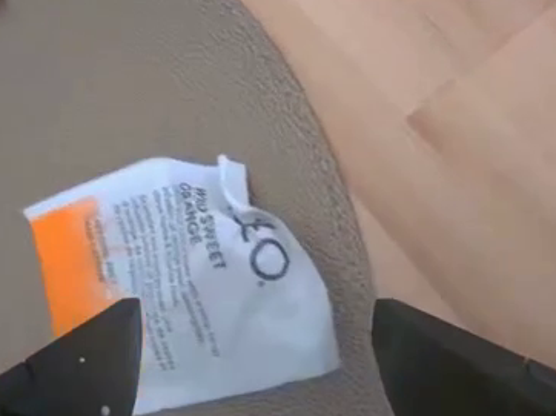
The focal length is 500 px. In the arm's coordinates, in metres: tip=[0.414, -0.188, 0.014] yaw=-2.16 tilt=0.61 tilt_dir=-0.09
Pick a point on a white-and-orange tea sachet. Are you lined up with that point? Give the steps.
White-and-orange tea sachet: pixel (182, 281)
Going straight down, the gripper lands at: (278, 319)
Error right in the picture ≈ -0.026 m
Error up in the picture ≈ 0.009 m
Picture right, in the arm's axes = (cos(yaw), sin(yaw)) = (cos(-2.16), sin(-2.16)) = (-0.556, -0.831)
Picture up, in the arm's axes = (-sin(yaw), cos(yaw)) = (0.831, -0.556)
Move = error right * picture right + error up * picture up = -0.026 * (-0.556, -0.831) + 0.009 * (0.831, -0.556) = (0.022, 0.017) m
New position = tip + move = (0.414, -0.188) + (0.022, 0.017) = (0.436, -0.171) m
Length of the move = sqrt(0.022^2 + 0.017^2) = 0.028 m
Lined up (within 0.02 m)? 0.028 >= 0.02, so no
